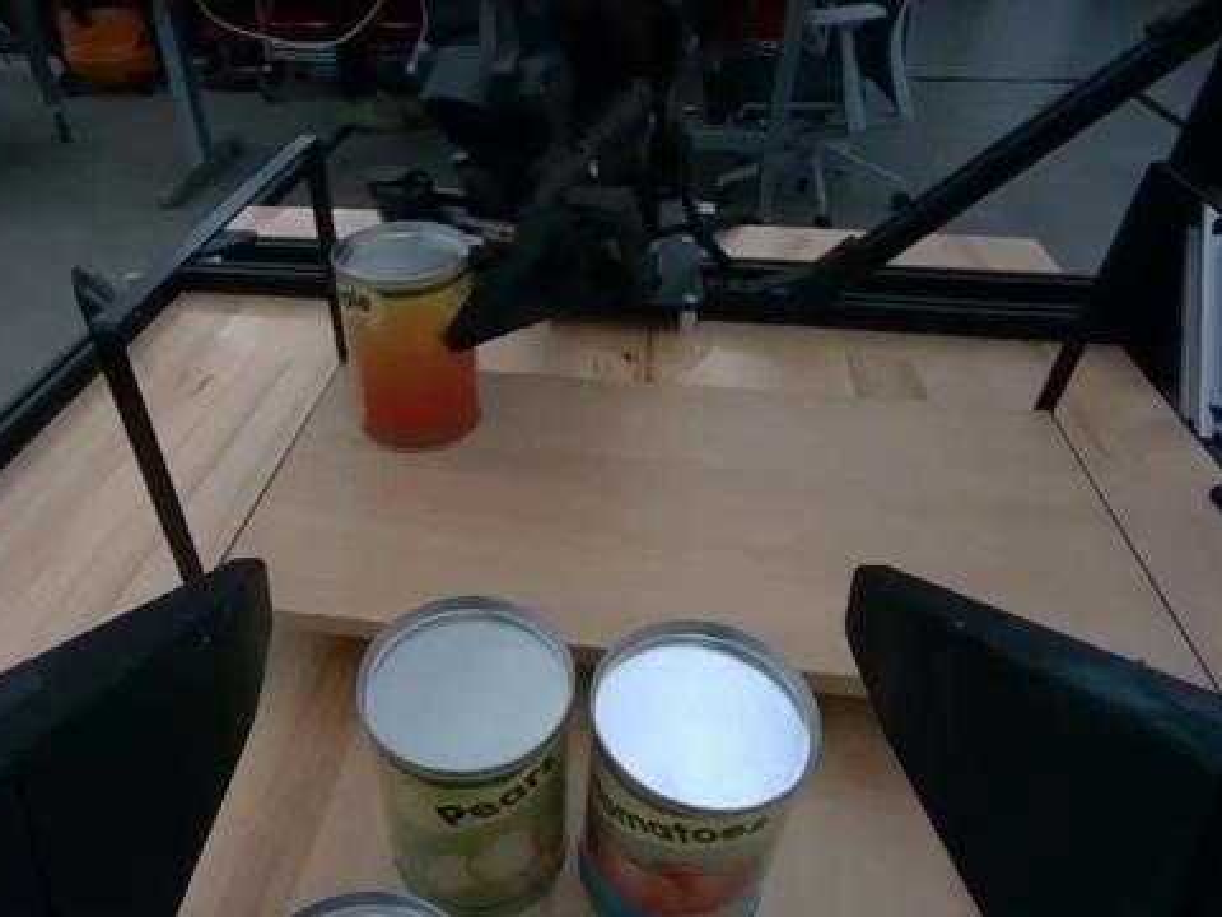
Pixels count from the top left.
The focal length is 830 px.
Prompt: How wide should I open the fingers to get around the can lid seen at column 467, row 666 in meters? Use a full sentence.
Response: In reality, the can lid seen at column 467, row 666 is 0.07 m wide.

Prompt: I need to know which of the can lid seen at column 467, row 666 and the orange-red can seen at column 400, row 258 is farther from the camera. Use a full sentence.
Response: Between the can lid seen at column 467, row 666 and the orange-red can seen at column 400, row 258, the more distant from the lens is the orange-red can.

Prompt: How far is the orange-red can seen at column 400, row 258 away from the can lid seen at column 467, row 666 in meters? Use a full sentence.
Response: The estimated distance from the can lid seen at column 467, row 666 to the orange-red can seen at column 400, row 258 is 0.21 m.

